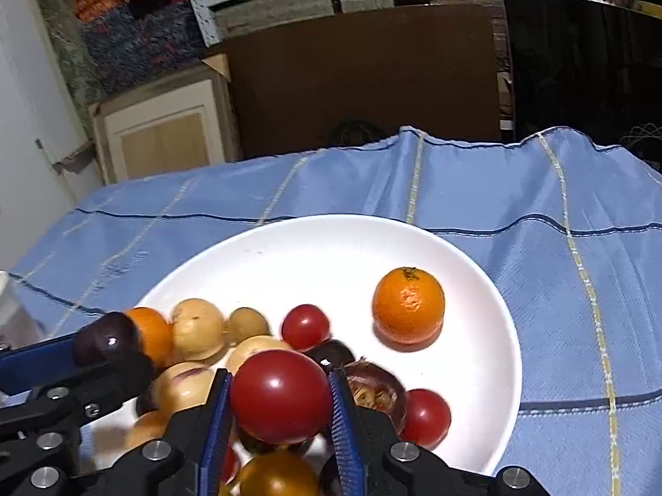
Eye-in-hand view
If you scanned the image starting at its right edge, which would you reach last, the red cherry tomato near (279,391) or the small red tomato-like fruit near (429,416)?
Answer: The red cherry tomato
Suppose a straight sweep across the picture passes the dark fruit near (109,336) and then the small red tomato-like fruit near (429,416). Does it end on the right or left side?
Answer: Right
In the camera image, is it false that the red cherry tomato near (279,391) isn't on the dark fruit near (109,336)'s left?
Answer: No
